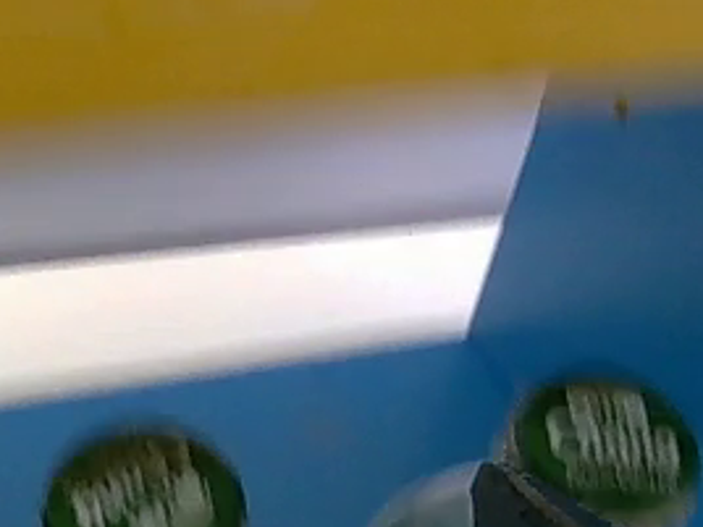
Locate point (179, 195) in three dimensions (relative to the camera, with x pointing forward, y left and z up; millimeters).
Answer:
(414, 70, 27)

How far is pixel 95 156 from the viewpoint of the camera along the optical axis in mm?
390

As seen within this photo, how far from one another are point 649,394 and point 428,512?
46mm

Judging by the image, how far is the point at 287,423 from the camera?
1.169ft

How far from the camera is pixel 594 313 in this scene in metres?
0.322

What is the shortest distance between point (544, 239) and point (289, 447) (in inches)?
4.26

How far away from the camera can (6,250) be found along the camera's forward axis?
1.326ft

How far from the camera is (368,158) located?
1.424ft

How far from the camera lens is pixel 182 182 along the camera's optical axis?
411mm

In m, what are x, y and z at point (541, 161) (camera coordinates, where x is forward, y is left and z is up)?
(0.340, -0.059, 0.032)

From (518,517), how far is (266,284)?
29.5cm

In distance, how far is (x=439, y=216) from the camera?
0.469 metres

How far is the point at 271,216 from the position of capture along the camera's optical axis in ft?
1.428

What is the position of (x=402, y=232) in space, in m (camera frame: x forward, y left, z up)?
(0.458, -0.021, 0.013)

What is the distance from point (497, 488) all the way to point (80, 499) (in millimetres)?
55

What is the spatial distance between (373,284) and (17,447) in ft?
0.533

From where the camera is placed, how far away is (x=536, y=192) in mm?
345
